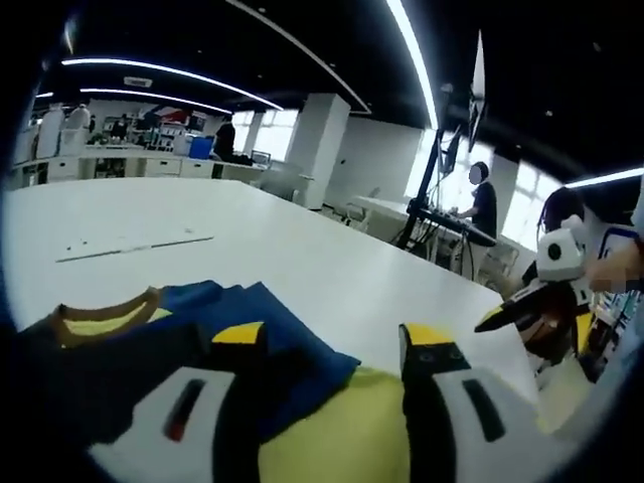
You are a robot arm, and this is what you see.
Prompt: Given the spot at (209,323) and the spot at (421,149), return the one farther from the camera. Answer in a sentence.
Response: The more distant is the spot at (421,149).

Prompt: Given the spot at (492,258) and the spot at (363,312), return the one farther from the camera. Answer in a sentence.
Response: The more distant is the spot at (492,258).

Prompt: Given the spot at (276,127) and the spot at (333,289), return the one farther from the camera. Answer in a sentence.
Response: The more distant is the spot at (276,127).

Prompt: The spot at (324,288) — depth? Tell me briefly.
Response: Approximately 0.290 m.

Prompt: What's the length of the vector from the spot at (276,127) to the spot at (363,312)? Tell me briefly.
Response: About 6.024 m.

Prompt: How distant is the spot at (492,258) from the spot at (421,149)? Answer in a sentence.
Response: I get 2.851 m.

